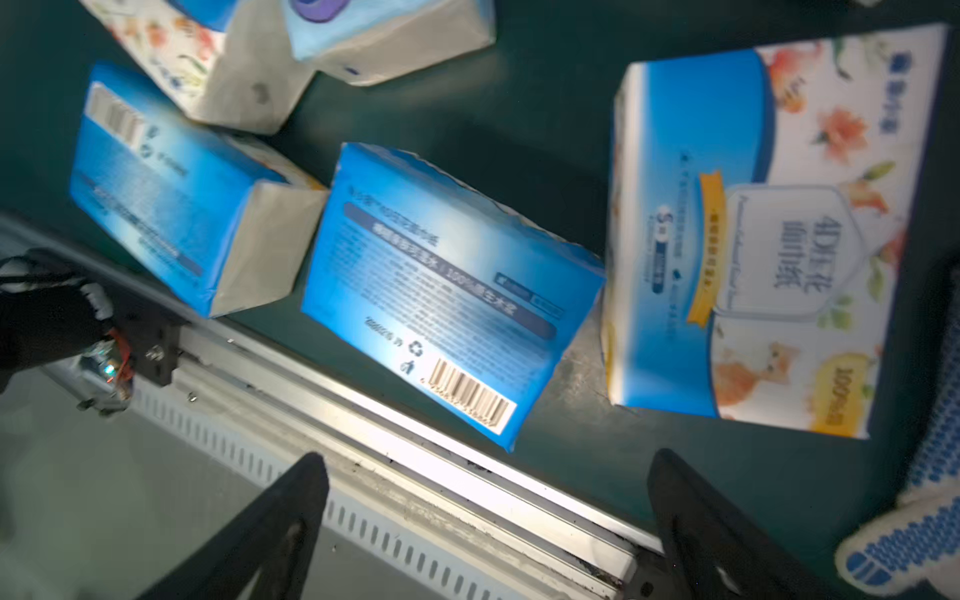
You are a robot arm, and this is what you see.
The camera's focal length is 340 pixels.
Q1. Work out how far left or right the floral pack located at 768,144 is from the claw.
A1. 100 mm to the right

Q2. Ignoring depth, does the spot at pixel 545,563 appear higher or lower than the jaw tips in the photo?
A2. lower

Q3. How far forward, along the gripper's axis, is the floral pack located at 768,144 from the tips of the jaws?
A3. approximately 64 mm

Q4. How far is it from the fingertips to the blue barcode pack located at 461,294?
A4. approximately 76 mm

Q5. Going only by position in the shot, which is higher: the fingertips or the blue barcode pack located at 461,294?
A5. the blue barcode pack located at 461,294

